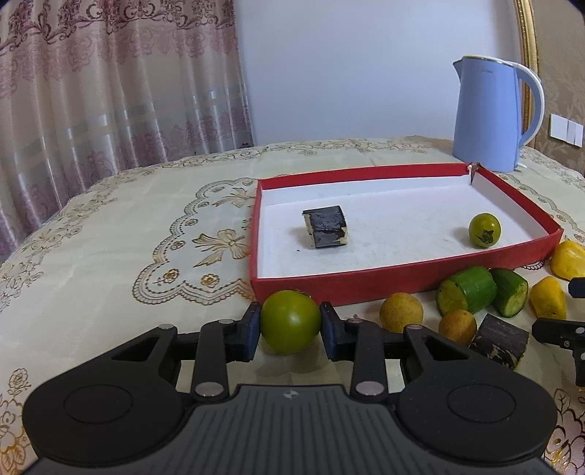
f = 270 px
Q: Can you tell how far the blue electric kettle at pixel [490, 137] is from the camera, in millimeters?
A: 388 mm.
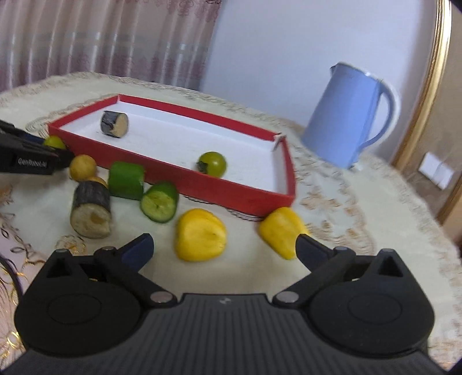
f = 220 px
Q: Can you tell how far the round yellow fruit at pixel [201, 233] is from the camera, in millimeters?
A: 156 mm.
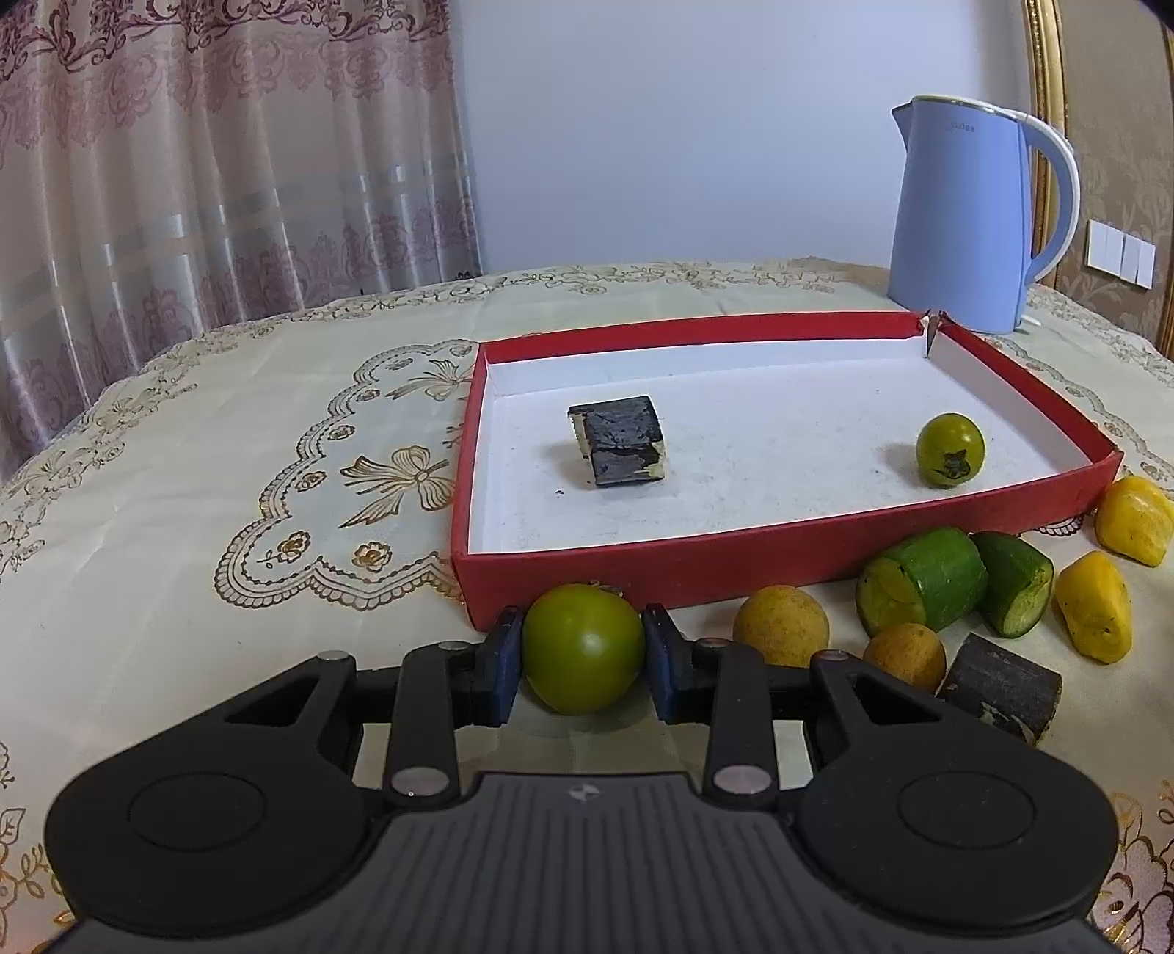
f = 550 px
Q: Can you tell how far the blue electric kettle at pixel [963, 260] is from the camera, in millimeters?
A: 385 mm.
